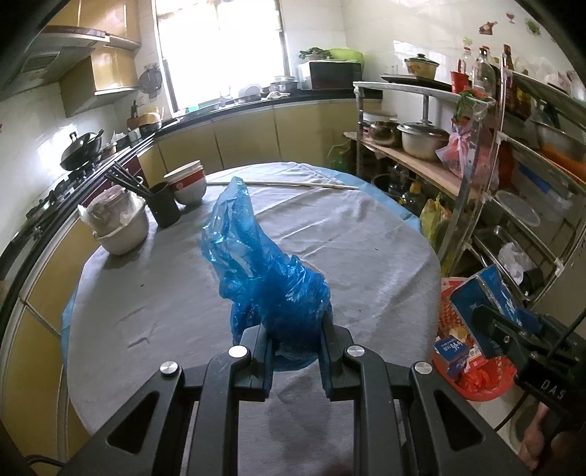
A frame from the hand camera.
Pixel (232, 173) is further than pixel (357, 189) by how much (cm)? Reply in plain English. 19.2 centimetres.
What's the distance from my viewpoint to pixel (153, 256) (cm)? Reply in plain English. I'd say 44.9 centimetres.
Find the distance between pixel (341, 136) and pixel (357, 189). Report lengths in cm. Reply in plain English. I get 125.0 centimetres.
